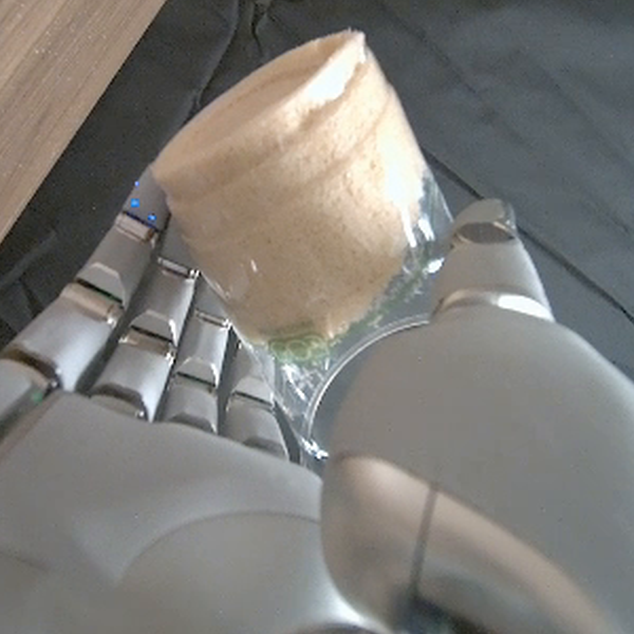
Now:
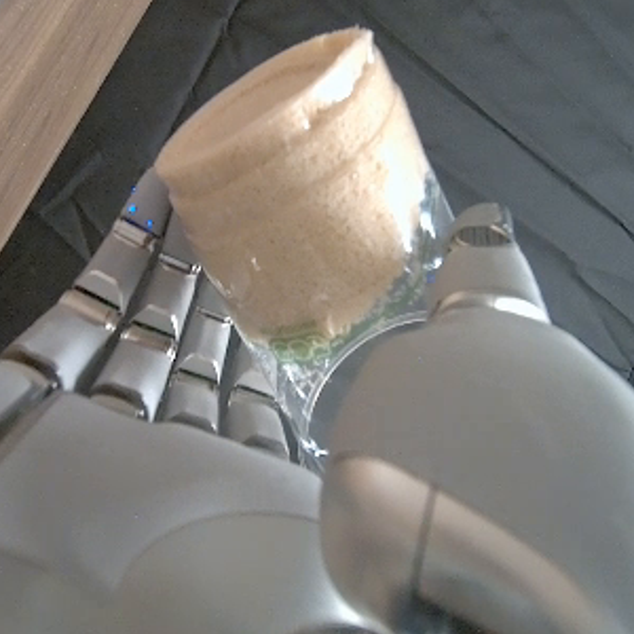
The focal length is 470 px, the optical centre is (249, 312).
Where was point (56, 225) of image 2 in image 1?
[0, 309]
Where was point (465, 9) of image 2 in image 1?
[452, 86]
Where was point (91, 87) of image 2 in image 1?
[45, 163]
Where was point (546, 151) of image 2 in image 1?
[540, 231]
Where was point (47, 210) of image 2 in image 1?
out of view
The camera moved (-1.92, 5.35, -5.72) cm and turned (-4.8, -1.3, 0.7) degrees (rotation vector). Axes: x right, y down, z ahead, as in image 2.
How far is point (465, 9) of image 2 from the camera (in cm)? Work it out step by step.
In image 1: (452, 86)
Lens distortion: small, but non-square pixels can throw off triangulation
Depth by eye ≈ 60.3 cm
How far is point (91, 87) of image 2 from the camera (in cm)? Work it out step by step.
In image 1: (45, 163)
Lens distortion: small, but non-square pixels can throw off triangulation
Depth by eye ≈ 49.8 cm
